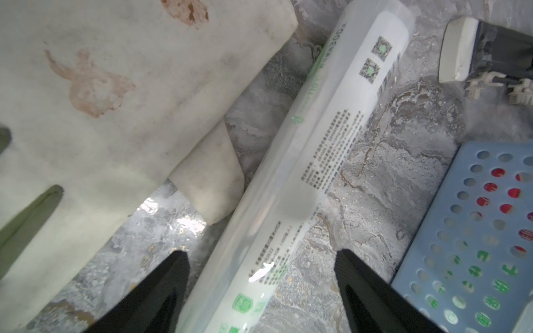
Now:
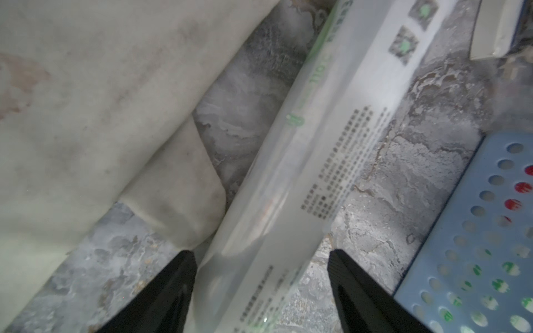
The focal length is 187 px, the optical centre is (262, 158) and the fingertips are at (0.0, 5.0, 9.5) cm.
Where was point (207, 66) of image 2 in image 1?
[237, 83]
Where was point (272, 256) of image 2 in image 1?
[280, 215]
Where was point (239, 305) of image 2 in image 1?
[256, 251]
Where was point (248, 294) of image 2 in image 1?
[262, 243]
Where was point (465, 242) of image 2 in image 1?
[447, 236]
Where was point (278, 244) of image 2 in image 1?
[285, 206]
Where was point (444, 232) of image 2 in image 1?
[429, 229]
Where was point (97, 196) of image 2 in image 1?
[157, 170]
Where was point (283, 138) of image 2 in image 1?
[289, 132]
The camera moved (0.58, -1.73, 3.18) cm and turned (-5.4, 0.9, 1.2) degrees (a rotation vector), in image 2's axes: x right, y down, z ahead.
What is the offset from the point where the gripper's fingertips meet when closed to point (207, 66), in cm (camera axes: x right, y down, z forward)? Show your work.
Same point in image 1: (237, 83)
Lens distortion: small
Without the rotation = (237, 83) rotated by (5.4, -0.9, -1.2) degrees = (231, 62)
Disparity in x = 231 - 207 = 24 px
Pixels from centre = 231 - 262 = -31 px
Depth = (focal length * move right - pixels from centre * move ahead) / disparity = (187 * 0.58 - (-31) * 3.18) / 24 = (108.46 - (-98.58)) / 24 = 207.04 / 24 = 8.6 cm
Right of the camera ≈ -2.6 cm
Down from the camera ≈ -4.0 cm
From the fingertips = (right, down, depth) - fingertips = (-2.6, -4.0, 8.6) - (0.0, 5.0, 9.5) = (-2.6, -9.0, -0.9) cm
Would closing now pinch that exact spot? no
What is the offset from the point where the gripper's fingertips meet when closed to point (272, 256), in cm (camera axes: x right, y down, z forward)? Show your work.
Same point in image 1: (280, 215)
Lens distortion: small
Without the rotation = (280, 215) rotated by (5.4, -0.9, -1.2) degrees = (278, 196)
Disparity in y = 196 - 256 = -60 px
Pixels from centre = 196 - 158 = 38 px
Depth = (focal length * move down - pixels from centre * move ahead) / disparity = (187 * (-1.73) - 38 * 3.18) / (-60) = (-323.51 - 120.84) / (-60) = -444.35 / (-60) = 7.4 cm
Right of the camera ≈ 0.4 cm
Down from the camera ≈ 3.7 cm
From the fingertips = (right, down, depth) - fingertips = (0.4, 3.7, 7.4) - (0.0, 5.0, 9.5) = (0.4, -1.3, -2.1) cm
Would closing now pinch that exact spot? no
